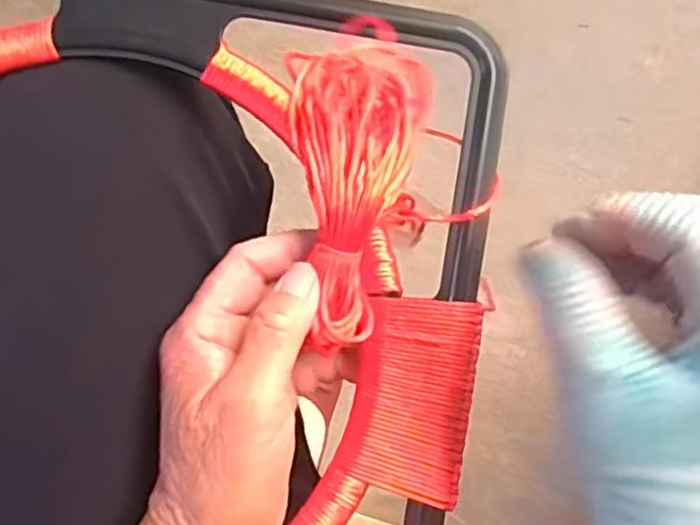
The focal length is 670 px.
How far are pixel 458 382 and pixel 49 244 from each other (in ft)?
0.630

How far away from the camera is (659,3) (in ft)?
2.617

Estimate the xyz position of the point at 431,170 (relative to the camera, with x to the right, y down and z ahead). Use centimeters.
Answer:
(9.2, -10.5, 74.6)

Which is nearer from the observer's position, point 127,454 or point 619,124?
point 127,454

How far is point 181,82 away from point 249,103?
41 millimetres

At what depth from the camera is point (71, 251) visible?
0.993 ft

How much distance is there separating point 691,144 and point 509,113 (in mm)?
217

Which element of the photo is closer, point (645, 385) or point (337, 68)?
point (645, 385)

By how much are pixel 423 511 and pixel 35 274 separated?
20.0 cm

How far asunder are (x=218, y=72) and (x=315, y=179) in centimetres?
6.8

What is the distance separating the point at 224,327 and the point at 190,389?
29 millimetres

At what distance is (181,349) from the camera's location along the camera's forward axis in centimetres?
26.7

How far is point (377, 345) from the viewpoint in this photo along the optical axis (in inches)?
11.48

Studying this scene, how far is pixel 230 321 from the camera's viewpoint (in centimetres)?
27.6

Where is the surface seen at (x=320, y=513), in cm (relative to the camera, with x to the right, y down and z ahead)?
(-1.2, 10.6, 29.4)

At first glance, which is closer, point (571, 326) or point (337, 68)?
point (571, 326)

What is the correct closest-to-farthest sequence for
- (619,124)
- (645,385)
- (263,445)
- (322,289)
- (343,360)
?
(645,385), (263,445), (322,289), (343,360), (619,124)

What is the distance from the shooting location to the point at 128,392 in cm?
29.3

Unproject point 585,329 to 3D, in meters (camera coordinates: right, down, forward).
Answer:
(0.073, 0.020, 0.208)

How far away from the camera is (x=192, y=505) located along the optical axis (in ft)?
0.807

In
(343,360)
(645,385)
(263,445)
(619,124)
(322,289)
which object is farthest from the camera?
(619,124)

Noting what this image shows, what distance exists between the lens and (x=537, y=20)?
0.808 metres

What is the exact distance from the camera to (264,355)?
253 mm
